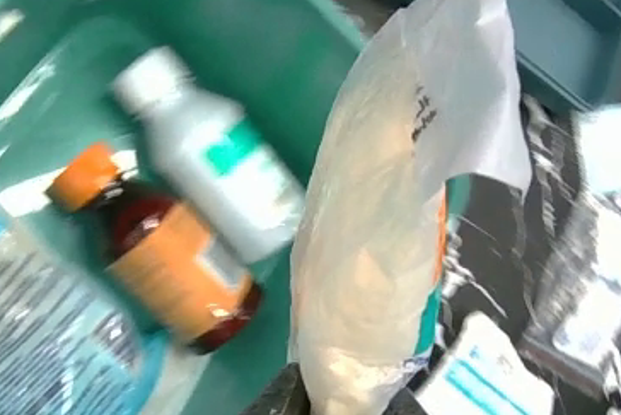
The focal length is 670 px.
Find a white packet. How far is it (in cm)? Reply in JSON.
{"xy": [425, 108], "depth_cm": 10.1}
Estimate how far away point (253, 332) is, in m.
0.311
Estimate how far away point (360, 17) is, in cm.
37.4
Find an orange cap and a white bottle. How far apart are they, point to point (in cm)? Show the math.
Orange cap: pixel (92, 168), depth: about 27.2 cm
White bottle: pixel (207, 151), depth: about 28.7 cm
Gap in the image plane: about 4.5 cm
Depth gap = 28.7 - 27.2 = 1.5 cm
Total distance = sqrt(gap in the image plane^2 + depth gap^2) = sqrt(4.5^2 + 1.5^2) = 4.7 cm
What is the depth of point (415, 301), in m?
0.105
